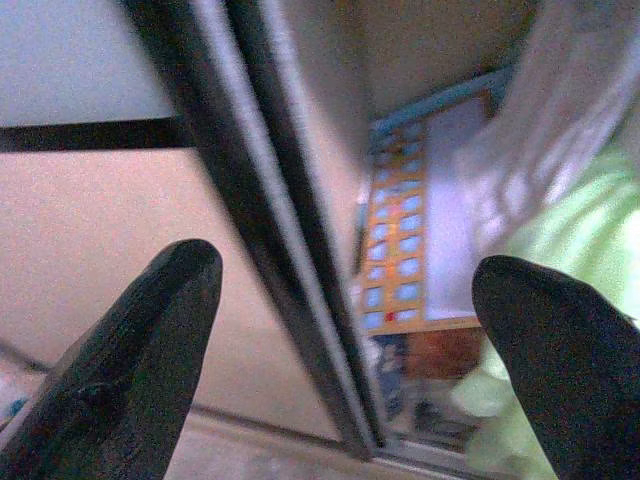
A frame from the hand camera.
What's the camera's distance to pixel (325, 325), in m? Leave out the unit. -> 0.372
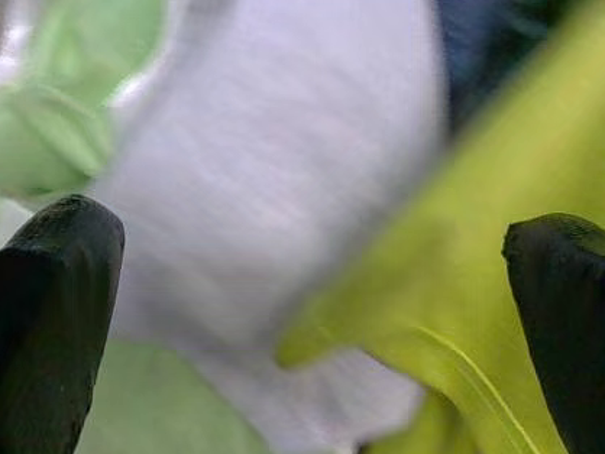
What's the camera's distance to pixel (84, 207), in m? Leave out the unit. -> 0.094
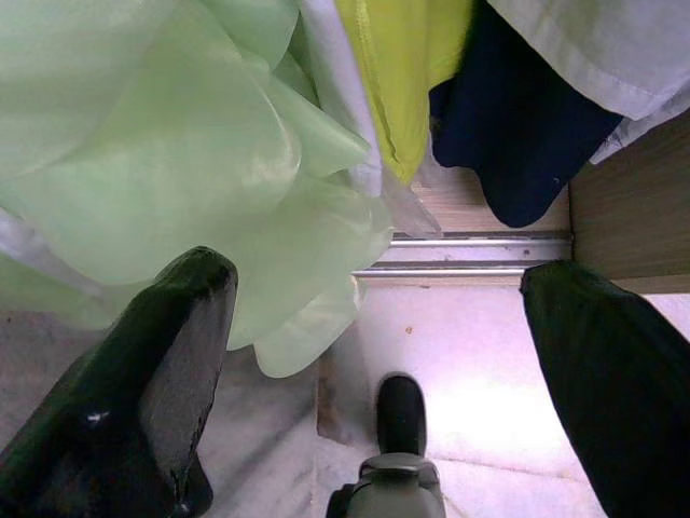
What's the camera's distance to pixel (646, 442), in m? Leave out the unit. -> 0.063
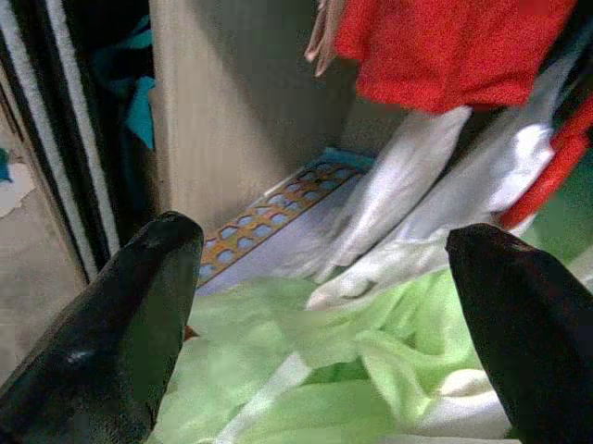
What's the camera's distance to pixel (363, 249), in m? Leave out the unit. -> 0.230
